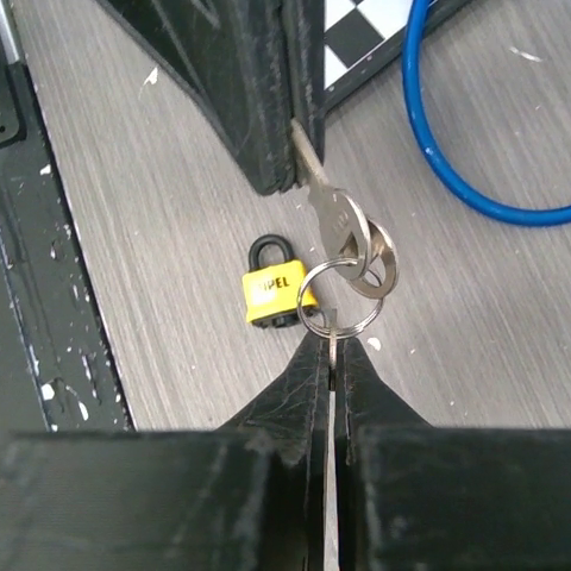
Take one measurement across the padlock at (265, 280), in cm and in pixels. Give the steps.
Actual size ≈ 4.2 cm
Endpoints: (243, 277), (299, 286)
Size in the image = √((299 − 243)² + (286 − 277)²) = 57 px
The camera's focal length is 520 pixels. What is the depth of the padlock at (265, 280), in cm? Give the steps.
Depth = focal length × actual size ÷ size in the image = 520 × 4.2 ÷ 57 = 38.3 cm
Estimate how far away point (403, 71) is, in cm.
36.4
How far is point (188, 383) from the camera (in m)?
0.384
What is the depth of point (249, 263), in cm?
38.9
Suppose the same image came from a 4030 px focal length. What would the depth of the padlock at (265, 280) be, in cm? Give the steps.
Depth = focal length × actual size ÷ size in the image = 4030 × 4.2 ÷ 57 = 296.9 cm
